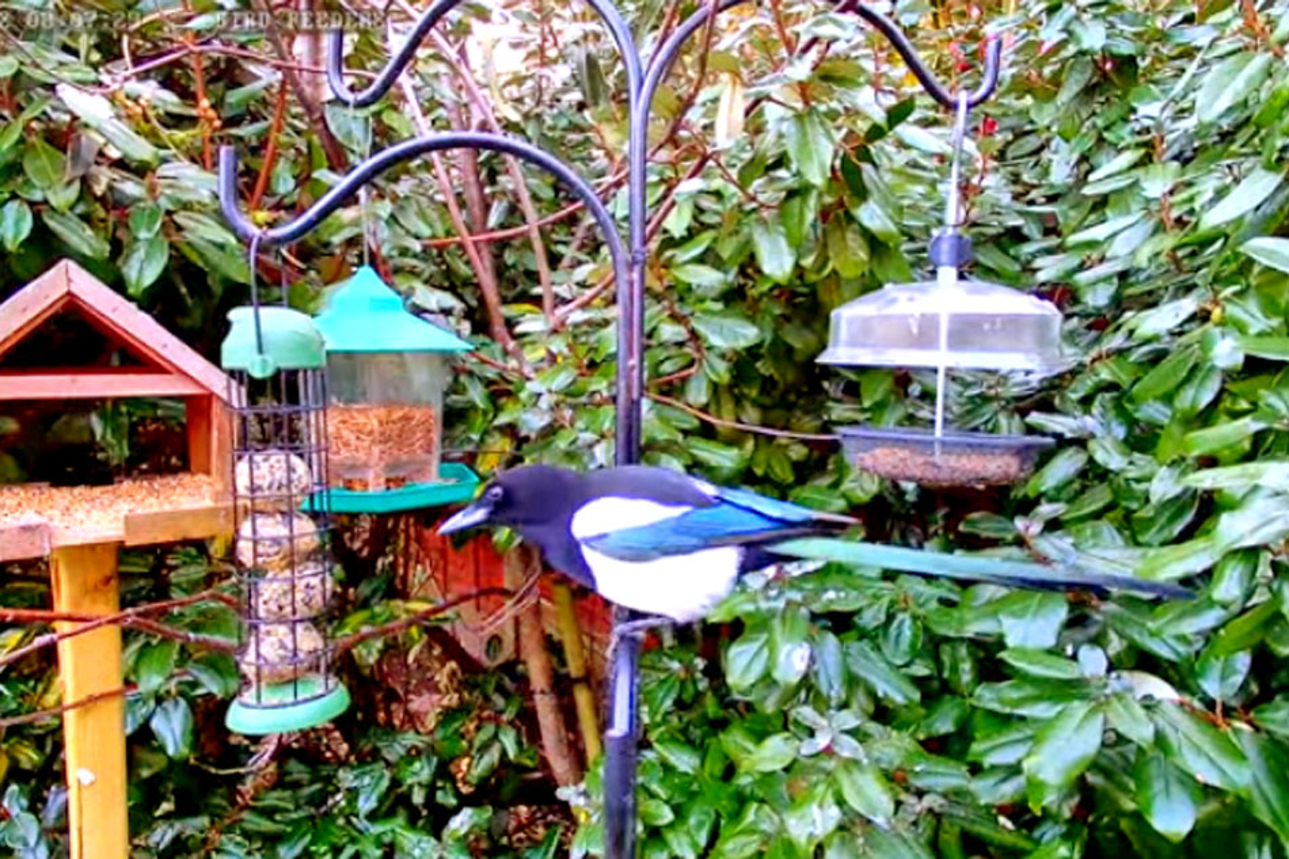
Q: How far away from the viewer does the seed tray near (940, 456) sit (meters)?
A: 0.716 meters
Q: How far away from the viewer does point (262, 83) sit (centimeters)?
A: 112.4 centimeters
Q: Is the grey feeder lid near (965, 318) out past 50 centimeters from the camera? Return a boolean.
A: true
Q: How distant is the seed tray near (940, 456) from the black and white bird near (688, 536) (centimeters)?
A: 15.6 centimeters
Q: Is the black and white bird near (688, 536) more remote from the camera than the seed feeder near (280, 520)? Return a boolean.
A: false
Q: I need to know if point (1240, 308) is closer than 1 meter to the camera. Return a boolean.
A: true
